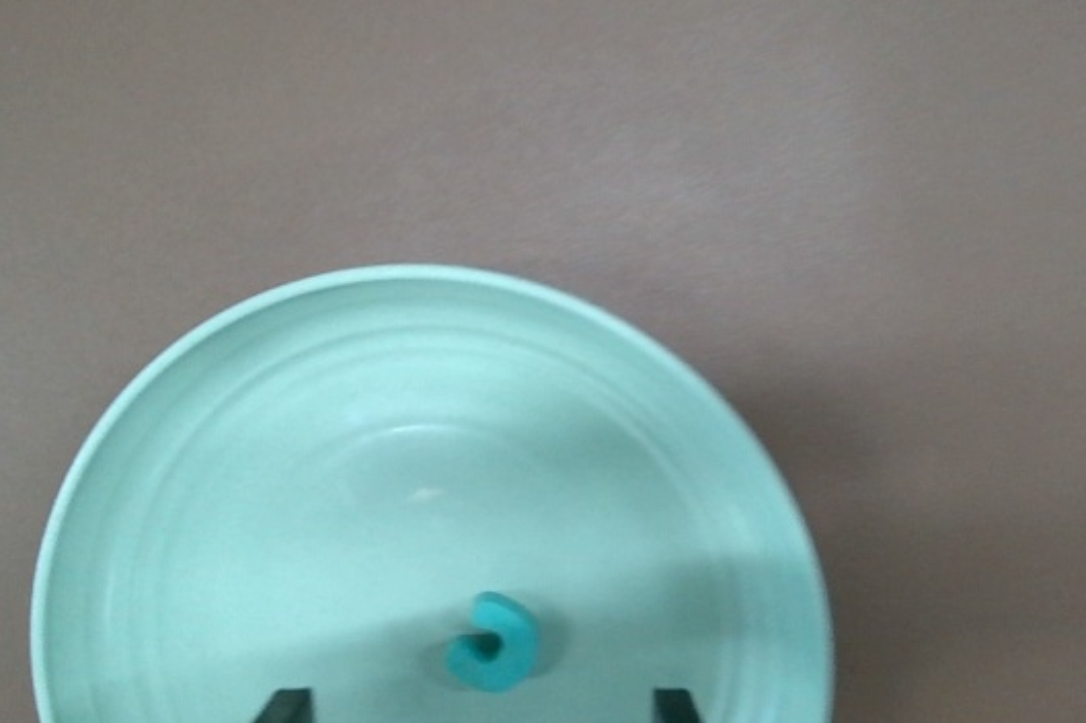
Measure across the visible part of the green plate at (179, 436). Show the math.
Real span ≈ 19.2 cm
Edges: (33, 585), (822, 585)
Span in the image = 822 - 33 = 789 px
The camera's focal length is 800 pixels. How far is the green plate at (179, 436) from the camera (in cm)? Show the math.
Depth = focal length × real span / span in the image = 800 × 19.2 / 789 = 19.5 cm
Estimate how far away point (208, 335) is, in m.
0.187
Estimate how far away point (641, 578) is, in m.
0.204
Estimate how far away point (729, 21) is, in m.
0.196
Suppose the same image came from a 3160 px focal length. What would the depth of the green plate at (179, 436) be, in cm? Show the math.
Depth = focal length × real span / span in the image = 3160 × 19.2 / 789 = 76.9 cm
